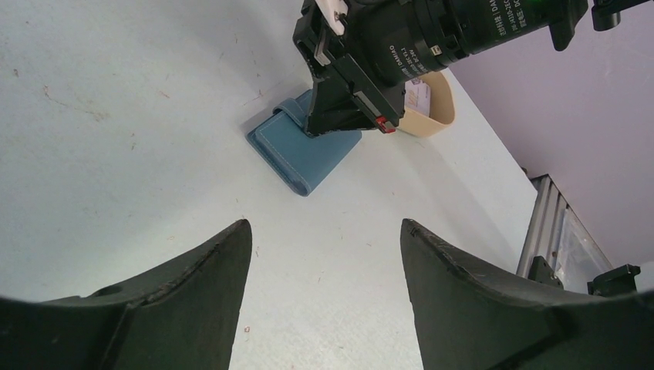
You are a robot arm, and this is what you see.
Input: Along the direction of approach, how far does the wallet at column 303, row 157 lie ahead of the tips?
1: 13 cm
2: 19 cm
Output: 1
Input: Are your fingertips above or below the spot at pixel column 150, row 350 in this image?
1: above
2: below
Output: 1
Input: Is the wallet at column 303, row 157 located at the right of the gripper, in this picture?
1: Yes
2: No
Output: 2
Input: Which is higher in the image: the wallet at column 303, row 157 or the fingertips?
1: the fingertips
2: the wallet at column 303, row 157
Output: 2
